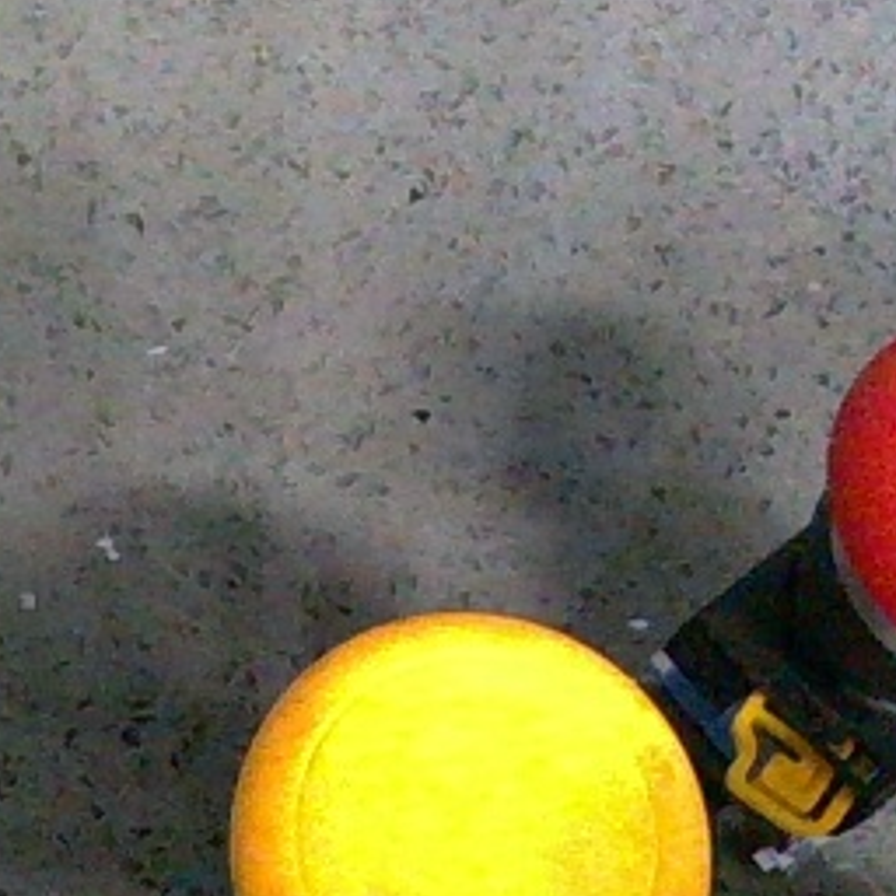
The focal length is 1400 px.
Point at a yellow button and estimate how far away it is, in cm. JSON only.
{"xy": [467, 834], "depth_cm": 10.5}
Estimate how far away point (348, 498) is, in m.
0.20
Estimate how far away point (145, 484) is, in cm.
19.6
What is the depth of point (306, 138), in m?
0.22
